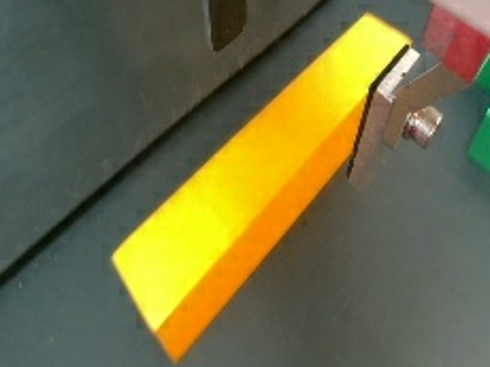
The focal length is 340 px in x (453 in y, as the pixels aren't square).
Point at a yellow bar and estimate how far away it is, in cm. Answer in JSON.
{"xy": [194, 252], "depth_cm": 15.1}
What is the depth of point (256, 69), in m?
0.267
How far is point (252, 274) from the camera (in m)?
0.184
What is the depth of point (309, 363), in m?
0.161
